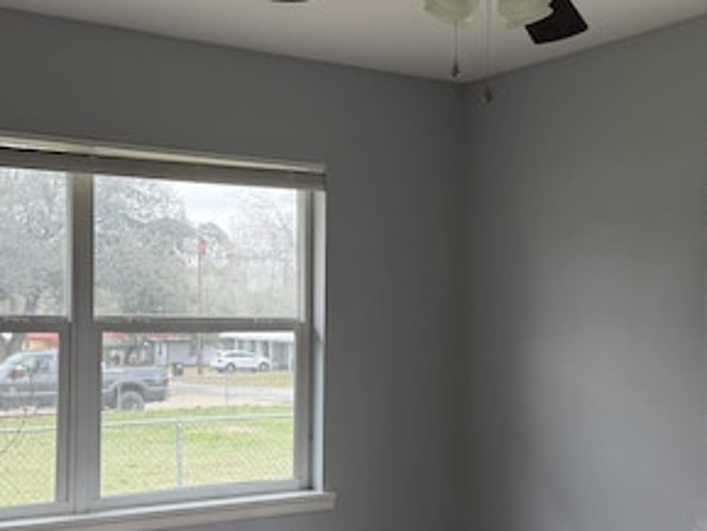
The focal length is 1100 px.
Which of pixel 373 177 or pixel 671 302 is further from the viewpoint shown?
pixel 373 177

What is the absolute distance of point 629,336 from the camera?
3735 mm

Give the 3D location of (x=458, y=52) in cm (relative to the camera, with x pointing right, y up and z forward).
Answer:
(39, 78, 405)

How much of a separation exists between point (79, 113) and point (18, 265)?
534 millimetres

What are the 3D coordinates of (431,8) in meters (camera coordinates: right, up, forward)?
(0.16, 0.51, 2.22)

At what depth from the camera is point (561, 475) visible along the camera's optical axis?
401 cm

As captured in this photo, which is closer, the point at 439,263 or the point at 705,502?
the point at 705,502

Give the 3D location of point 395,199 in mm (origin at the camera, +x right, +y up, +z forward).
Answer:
(168, 260, 4379)

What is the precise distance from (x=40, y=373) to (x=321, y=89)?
4.79 ft

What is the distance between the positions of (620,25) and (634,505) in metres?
1.62

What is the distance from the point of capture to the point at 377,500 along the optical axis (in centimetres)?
429

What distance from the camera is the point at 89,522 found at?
3.67 metres

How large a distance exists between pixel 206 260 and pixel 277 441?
0.74m

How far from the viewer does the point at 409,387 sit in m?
4.39

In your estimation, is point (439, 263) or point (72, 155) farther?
point (439, 263)

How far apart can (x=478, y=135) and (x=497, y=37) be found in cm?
71

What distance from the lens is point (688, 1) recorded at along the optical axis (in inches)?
132

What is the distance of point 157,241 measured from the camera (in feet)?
12.9

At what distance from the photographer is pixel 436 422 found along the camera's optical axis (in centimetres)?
446

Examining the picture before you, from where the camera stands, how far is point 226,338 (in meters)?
4.09

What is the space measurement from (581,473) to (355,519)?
0.90 meters
